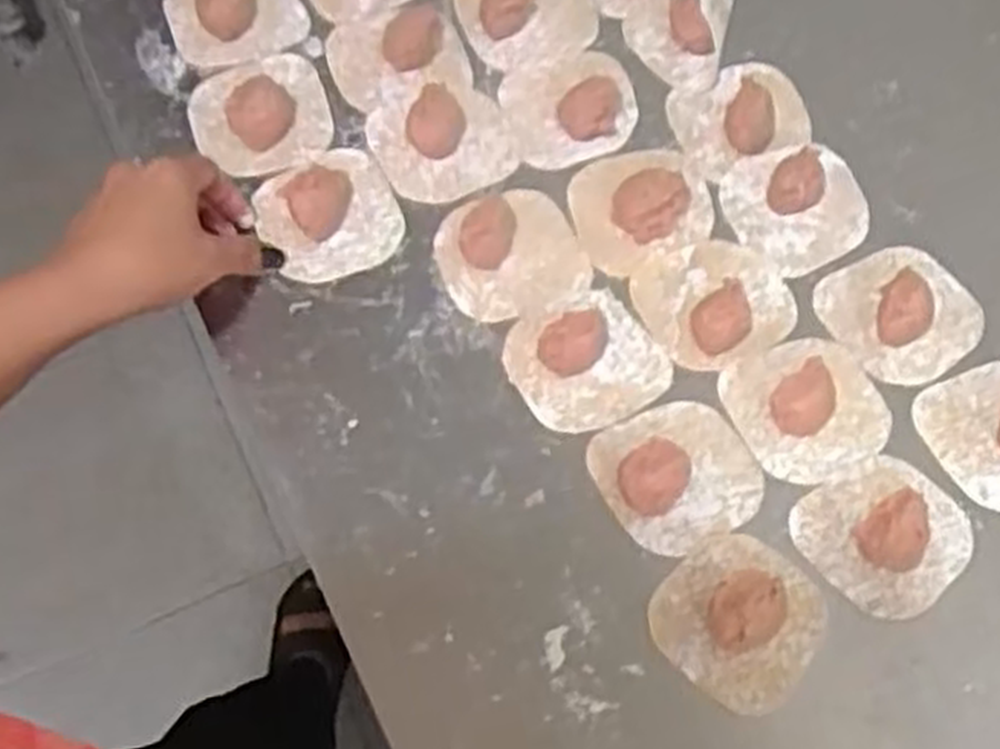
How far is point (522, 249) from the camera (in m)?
0.58
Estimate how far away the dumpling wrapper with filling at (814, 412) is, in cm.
56.7
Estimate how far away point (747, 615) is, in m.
0.52
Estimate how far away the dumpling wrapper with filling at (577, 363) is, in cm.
57.0
